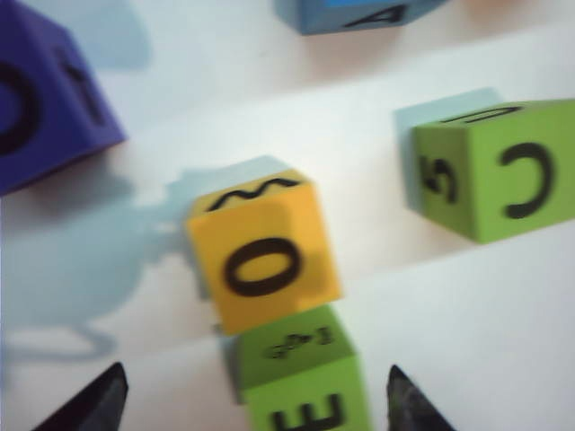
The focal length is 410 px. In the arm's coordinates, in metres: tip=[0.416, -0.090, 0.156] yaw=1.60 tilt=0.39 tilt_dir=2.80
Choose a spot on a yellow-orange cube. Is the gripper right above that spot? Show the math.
Yellow-orange cube: at (264, 257)
Spot straight below the gripper: (246, 289)
Error right in the picture ≈ 0.006 m
Error up in the picture ≈ 0.013 m
Picture right, in the arm's axes = (cos(yaw), sin(yaw)) = (cos(1.60), sin(1.60)) = (-0.029, 1.000)
Picture up, in the arm's axes = (-sin(yaw), cos(yaw)) = (-1.000, -0.029)
Move = error right × picture right + error up × picture up = 0.006 × (-0.029, 1.000) + 0.013 × (-1.000, -0.029) = (-0.013, 0.006) m
Target = tip + move = (0.416, -0.090) + (-0.013, 0.006) = (0.403, -0.084) m
Distance to move = √((-0.013)² + 0.006²) = 0.014 m
Lined up (within 0.02 m)? 0.014 < 0.02, so yes
